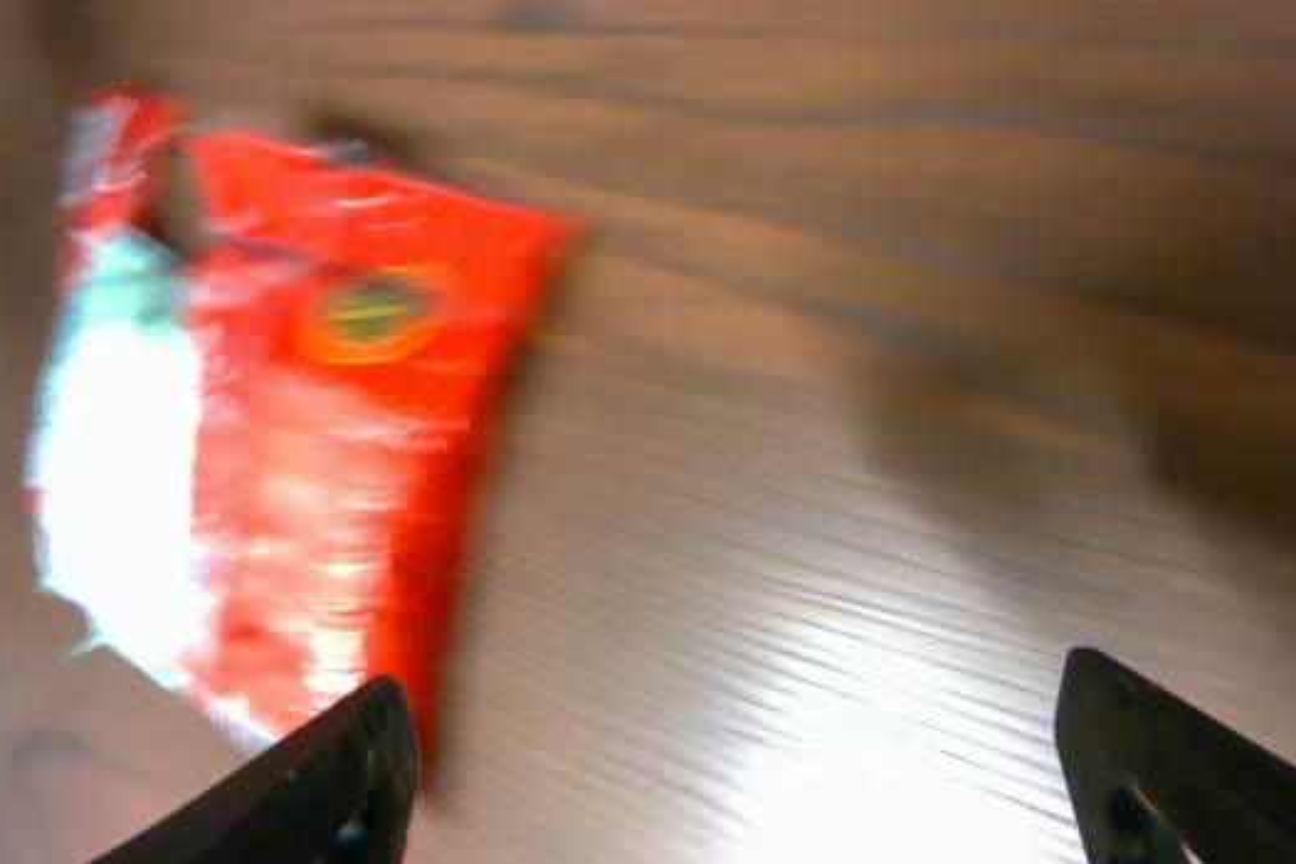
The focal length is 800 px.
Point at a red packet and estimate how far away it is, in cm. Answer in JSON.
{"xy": [369, 292], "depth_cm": 18.0}
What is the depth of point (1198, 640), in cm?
12.2
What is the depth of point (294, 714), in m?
0.186
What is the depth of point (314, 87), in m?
0.227
